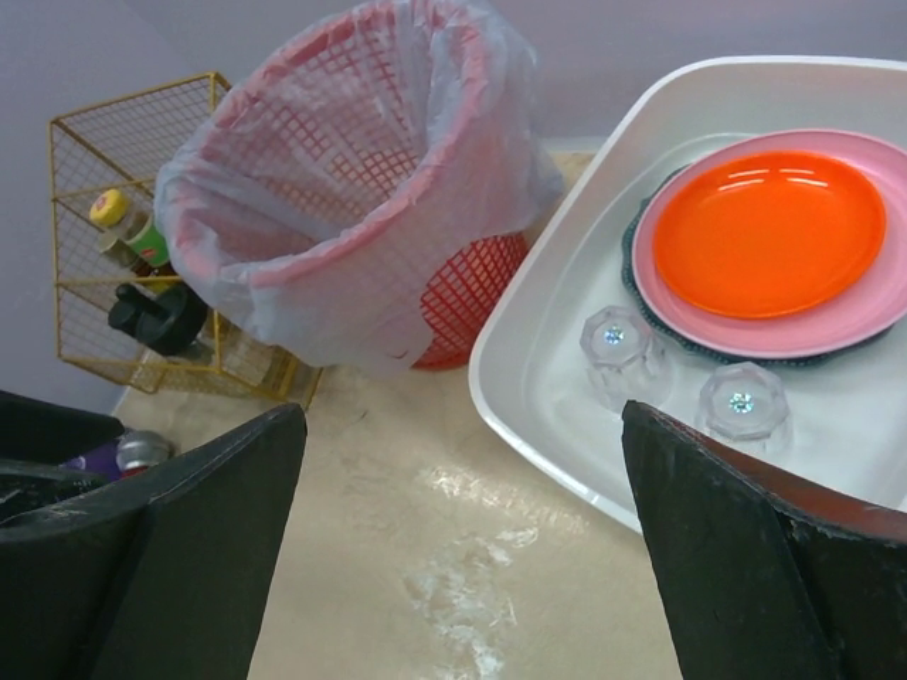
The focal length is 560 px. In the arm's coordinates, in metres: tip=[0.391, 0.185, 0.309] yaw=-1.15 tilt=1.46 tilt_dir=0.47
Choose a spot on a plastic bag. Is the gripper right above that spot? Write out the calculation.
Plastic bag: at (376, 149)
Spot straight below the gripper: (645, 586)
Error right in the picture ≈ -0.152 m
Error up in the picture ≈ 0.357 m
Picture right, in the arm's axes = (cos(yaw), sin(yaw)) = (cos(-1.15), sin(-1.15)) = (0.408, -0.913)
Picture up, in the arm's axes = (-sin(yaw), cos(yaw)) = (0.913, 0.408)
Move = error right × picture right + error up × picture up = -0.152 × (0.408, -0.913) + 0.357 × (0.913, 0.408) = (0.264, 0.284) m
Target = tip + move = (0.391, 0.185) + (0.264, 0.284) = (0.655, 0.469) m
Distance to move = √(0.264² + 0.284²) = 0.388 m
Lined up (within 0.02 m)? 0.388 ≥ 0.02, so no
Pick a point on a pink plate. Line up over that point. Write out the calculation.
Pink plate: at (870, 305)
Spot straight below the gripper: (645, 586)
Error right in the picture ≈ 0.174 m
Error up in the picture ≈ 0.147 m
Picture right, in the arm's axes = (cos(yaw), sin(yaw)) = (cos(-1.15), sin(-1.15)) = (0.408, -0.913)
Picture up, in the arm's axes = (-sin(yaw), cos(yaw)) = (0.913, 0.408)
Move = error right × picture right + error up × picture up = 0.174 × (0.408, -0.913) + 0.147 × (0.913, 0.408) = (0.205, -0.099) m
Target = tip + move = (0.391, 0.185) + (0.205, -0.099) = (0.596, 0.086) m
Distance to move = √(0.205² + (-0.099)²) = 0.228 m
Lined up before the move (within 0.02 m)? 0.228 ≥ 0.02, so no
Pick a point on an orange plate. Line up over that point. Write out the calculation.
Orange plate: at (770, 234)
Spot straight below the gripper: (645, 586)
Error right in the picture ≈ 0.136 m
Error up in the picture ≈ 0.222 m
Picture right, in the arm's axes = (cos(yaw), sin(yaw)) = (cos(-1.15), sin(-1.15)) = (0.408, -0.913)
Picture up, in the arm's axes = (-sin(yaw), cos(yaw)) = (0.913, 0.408)
Move = error right × picture right + error up × picture up = 0.136 × (0.408, -0.913) + 0.222 × (0.913, 0.408) = (0.258, -0.034) m
Target = tip + move = (0.391, 0.185) + (0.258, -0.034) = (0.649, 0.151) m
Distance to move = √(0.258² + (-0.034)²) = 0.260 m
Lined up before the move (within 0.02 m)? 0.260 ≥ 0.02, so no
